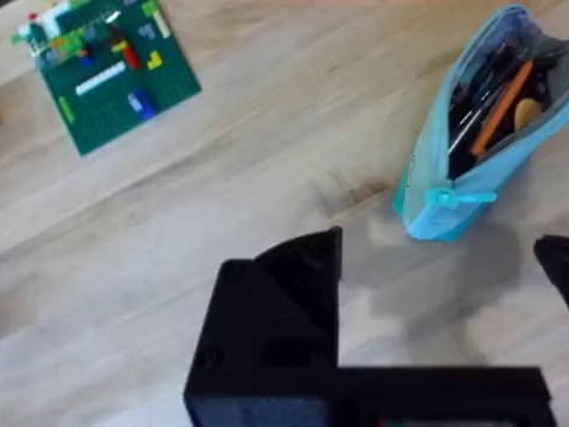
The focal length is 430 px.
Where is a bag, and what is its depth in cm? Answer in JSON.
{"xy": [439, 202], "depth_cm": 37.4}
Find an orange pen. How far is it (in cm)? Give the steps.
Location: (507, 99)
Edges: (474, 155), (530, 60)
Size in the image = √((530 - 474)² + (155 - 60)²) = 110 px
Physical size ≈ 11.2 cm
Distance from the camera = focal length · physical size / size in the image = 430 · 11.2 / 110 = 43.8 cm
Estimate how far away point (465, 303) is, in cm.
45.5
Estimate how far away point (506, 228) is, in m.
0.458
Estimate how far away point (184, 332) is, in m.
0.478
